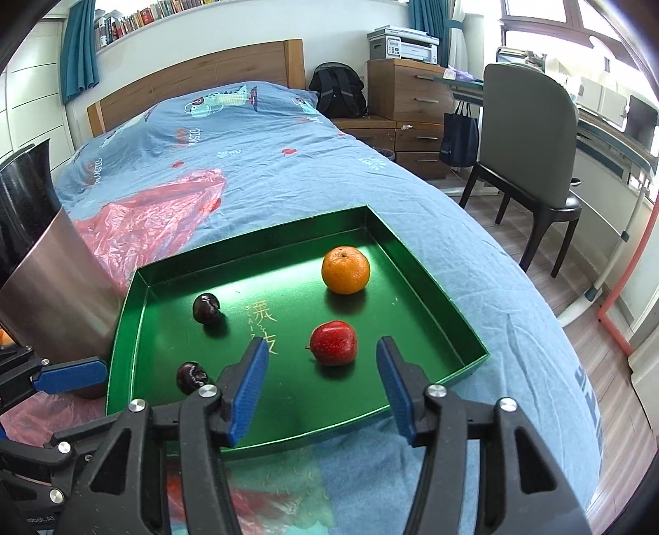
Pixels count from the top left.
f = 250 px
**How wide does the hand have to open to take the small red apple at (333, 344) in mm?**
34 millimetres

**Depth comparison between the small red apple at (333, 344) and the green tray at (264, 275): which is farther?**
the green tray

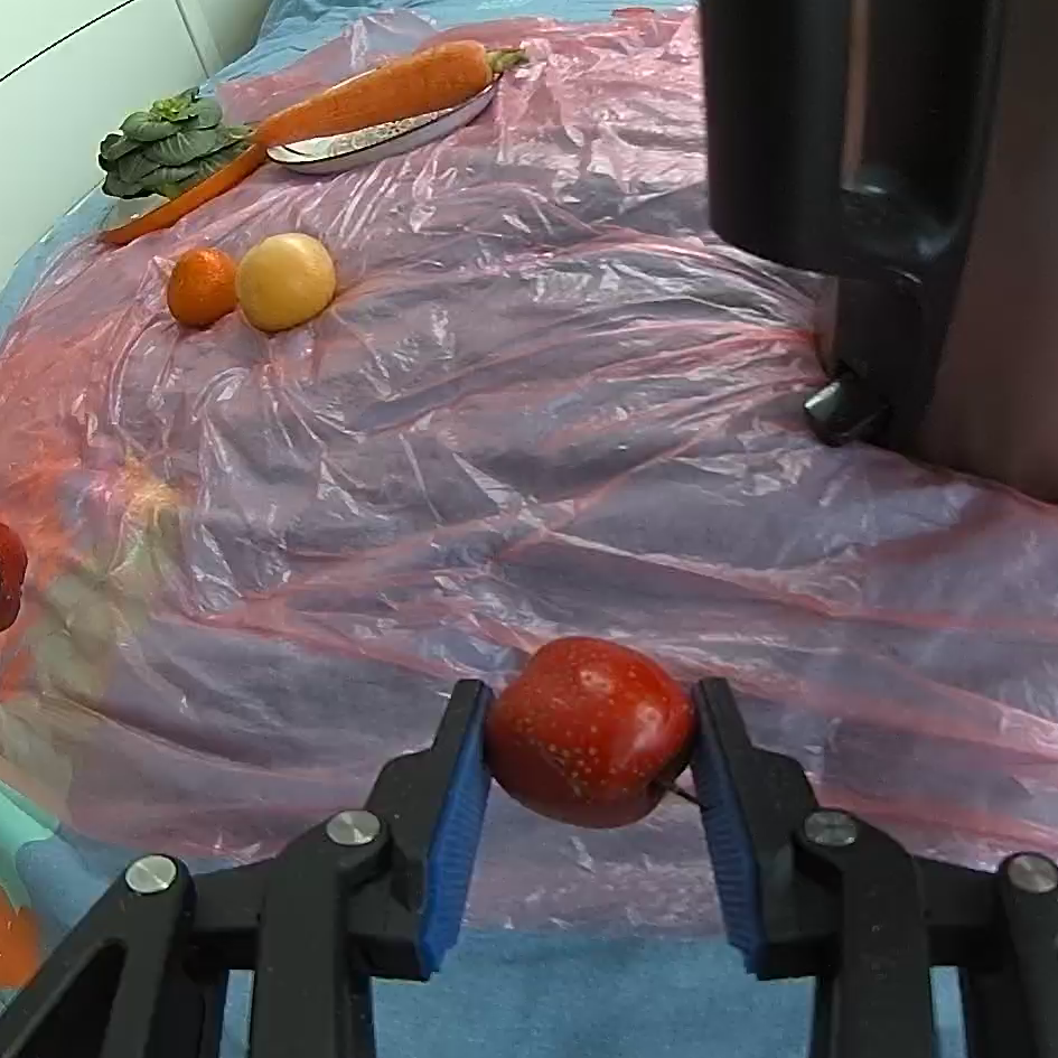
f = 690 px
**Depth comparison between the small red apple at (587, 739) and the crinkled pink plastic sheet at (537, 421): which is farther?**
the crinkled pink plastic sheet

